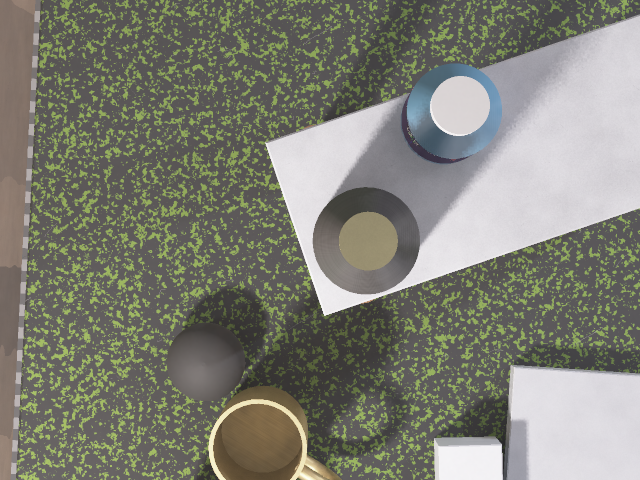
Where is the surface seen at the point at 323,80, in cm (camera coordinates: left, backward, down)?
(-0.3, -136.3, -11.8)

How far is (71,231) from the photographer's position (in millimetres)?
1363

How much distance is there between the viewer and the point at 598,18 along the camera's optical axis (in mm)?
1363

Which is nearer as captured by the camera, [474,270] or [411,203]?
[411,203]

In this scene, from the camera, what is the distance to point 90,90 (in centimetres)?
136.3

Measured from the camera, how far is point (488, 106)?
3.103 ft

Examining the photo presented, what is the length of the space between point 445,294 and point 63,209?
0.289m

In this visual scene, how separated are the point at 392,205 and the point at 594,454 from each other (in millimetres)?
435

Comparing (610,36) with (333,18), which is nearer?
(610,36)

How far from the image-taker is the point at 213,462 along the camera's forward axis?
1251 millimetres

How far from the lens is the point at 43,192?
53.67 inches

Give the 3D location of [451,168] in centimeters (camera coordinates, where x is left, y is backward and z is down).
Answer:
(-7.7, -107.9, -4.2)

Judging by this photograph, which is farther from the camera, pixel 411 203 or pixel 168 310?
pixel 168 310

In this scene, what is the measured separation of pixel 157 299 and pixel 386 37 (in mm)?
257

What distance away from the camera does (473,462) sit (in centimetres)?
131.0

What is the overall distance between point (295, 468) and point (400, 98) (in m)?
0.313

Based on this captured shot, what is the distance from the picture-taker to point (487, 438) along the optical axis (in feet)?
4.431
